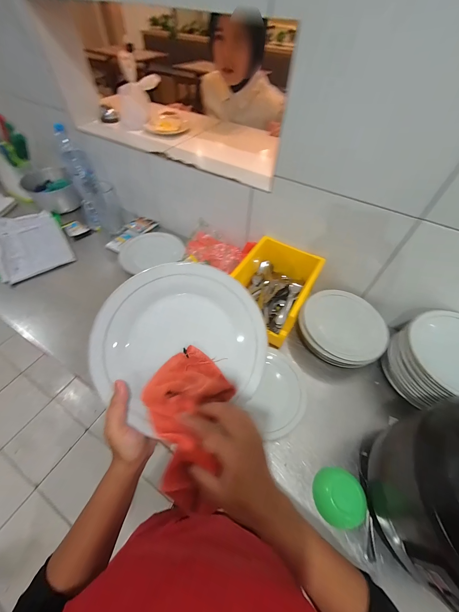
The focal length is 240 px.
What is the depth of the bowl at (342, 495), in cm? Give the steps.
Opposite edges: (339, 467), (339, 529)
Real size ≈ 12.1 cm
Size in pixels = 529 − 467 = 62 px
Depth = focal length × real size / size in pixels = 240 × 12.1 / 62 = 46.8 cm
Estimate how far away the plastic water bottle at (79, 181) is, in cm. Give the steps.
Opposite edges: (54, 123), (100, 228)
Real size ≈ 42.9 cm
Size in pixels = √((100 − 54)² + (228 − 123)²) = 115 px
Depth = focal length × real size / size in pixels = 240 × 42.9 / 115 = 89.5 cm
